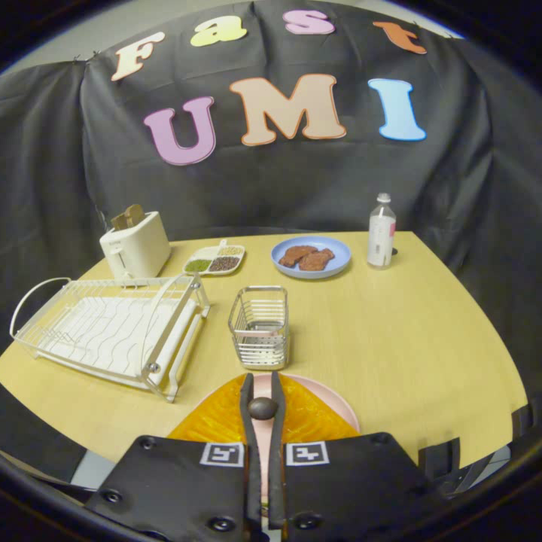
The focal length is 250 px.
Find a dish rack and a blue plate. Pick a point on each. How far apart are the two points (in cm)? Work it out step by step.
Dish rack: pixel (113, 326), depth ≈ 49.1 cm
Blue plate: pixel (317, 242), depth ≈ 71.6 cm
Offset across the image ≈ 57.0 cm
Depth offset = 71.6 − 49.1 = 22.5 cm
Straight-line distance = √(offset across the image² + depth offset²) = √(57.0² + 22.5²) = 61.3 cm
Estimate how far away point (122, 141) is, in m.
0.761
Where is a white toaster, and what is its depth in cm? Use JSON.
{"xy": [136, 249], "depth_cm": 59.7}
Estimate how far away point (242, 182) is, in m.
0.841
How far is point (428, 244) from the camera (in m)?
0.787
